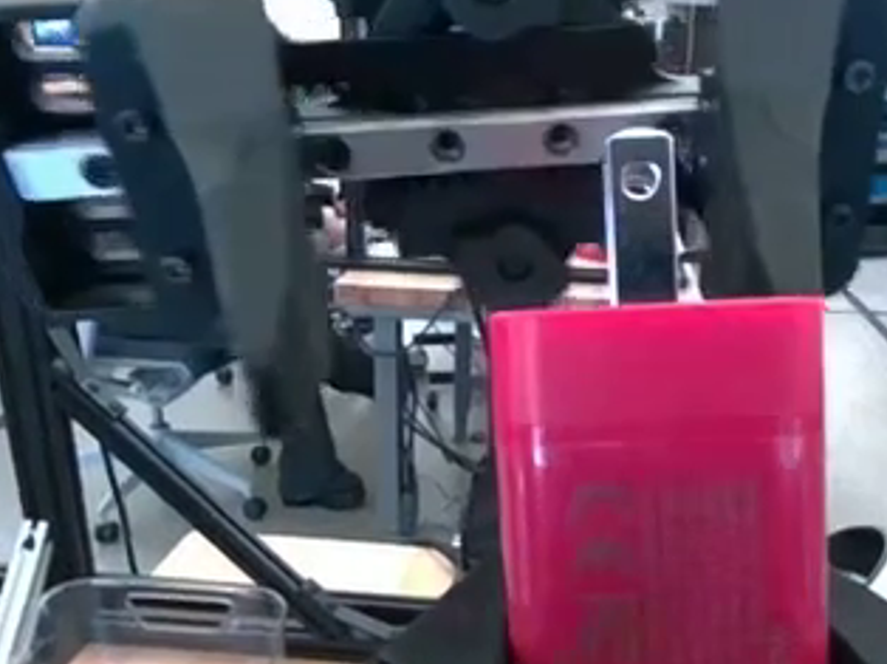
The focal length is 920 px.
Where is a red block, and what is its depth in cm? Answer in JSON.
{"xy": [662, 461], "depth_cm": 7.4}
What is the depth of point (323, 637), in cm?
73.7
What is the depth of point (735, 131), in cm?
13.8
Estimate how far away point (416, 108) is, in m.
0.167
